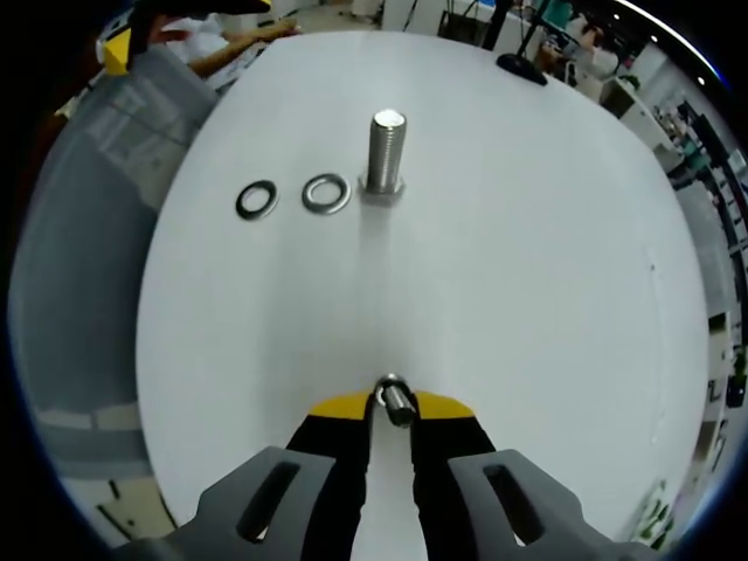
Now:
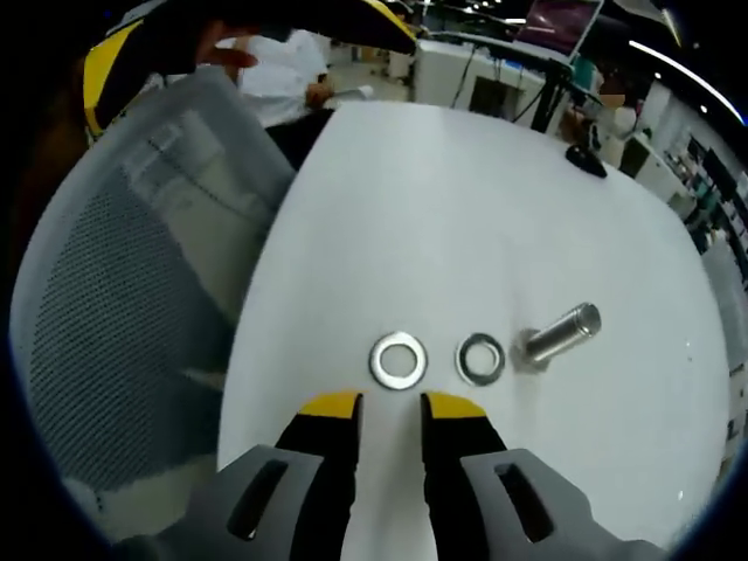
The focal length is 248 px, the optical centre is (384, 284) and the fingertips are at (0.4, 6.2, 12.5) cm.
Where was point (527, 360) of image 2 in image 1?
[371, 192]
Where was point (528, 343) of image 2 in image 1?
[366, 172]
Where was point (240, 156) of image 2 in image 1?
[189, 107]
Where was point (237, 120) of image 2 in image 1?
[181, 79]
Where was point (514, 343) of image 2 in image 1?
[363, 181]
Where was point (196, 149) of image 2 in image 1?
[162, 112]
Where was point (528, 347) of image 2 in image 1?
[369, 179]
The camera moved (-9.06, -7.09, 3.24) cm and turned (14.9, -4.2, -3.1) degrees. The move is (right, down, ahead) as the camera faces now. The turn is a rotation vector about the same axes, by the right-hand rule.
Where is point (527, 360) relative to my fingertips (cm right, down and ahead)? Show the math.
Same point in image 1: (371, 192)
Lens distortion: too large to triangulate
Depth by eye ~ 13.7 cm
Right of the camera ~ 9.3 cm
Down from the camera ~ 4.9 cm
Offset = (right, down, depth) - fingertips = (9.3, 4.9, 13.7) - (0.4, 6.2, 12.5) = (8.9, -1.3, 1.2) cm
Between the fingers? no
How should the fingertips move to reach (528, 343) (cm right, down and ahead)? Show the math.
Same point in image 1: (366, 172)
Lens distortion: too large to triangulate
Depth by eye ~ 13.8 cm
Right of the camera ~ 9.4 cm
Down from the camera ~ 3.8 cm
Offset = (right, down, depth) - fingertips = (9.4, 3.8, 13.8) - (0.4, 6.2, 12.5) = (9.0, -2.4, 1.3) cm
Between the fingers? no
